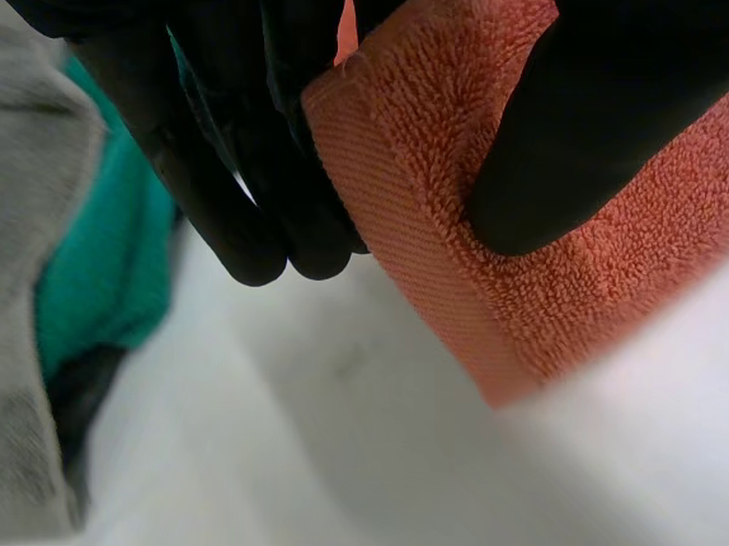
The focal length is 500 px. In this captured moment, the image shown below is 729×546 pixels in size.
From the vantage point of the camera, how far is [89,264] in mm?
236

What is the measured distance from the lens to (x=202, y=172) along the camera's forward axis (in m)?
0.117

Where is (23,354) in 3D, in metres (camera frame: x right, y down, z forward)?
(-0.148, 0.036, 0.217)

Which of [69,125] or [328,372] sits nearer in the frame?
[328,372]

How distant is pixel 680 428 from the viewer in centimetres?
15.0

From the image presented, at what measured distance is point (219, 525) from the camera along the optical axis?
19.9 centimetres

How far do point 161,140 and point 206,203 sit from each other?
0.017m

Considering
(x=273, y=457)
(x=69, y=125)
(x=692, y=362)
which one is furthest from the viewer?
(x=69, y=125)

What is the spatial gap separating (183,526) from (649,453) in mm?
178

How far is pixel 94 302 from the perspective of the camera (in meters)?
0.235

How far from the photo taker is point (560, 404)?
0.552 feet

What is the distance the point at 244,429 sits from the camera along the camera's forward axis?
21.5 centimetres

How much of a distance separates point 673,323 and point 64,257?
0.253 meters

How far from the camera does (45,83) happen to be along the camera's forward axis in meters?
0.283

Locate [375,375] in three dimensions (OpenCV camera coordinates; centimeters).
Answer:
(0.4, 4.2, 20.2)

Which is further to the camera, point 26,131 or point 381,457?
point 26,131

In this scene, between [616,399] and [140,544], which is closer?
[616,399]

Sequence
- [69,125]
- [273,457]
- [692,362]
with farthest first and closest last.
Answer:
[69,125] > [273,457] > [692,362]

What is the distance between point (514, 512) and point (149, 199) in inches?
8.93

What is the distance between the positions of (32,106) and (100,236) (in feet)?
0.360

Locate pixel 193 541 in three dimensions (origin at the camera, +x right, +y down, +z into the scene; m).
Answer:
(-0.069, 0.109, 0.199)

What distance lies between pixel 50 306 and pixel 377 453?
0.527 ft

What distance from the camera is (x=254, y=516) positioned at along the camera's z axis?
195 millimetres
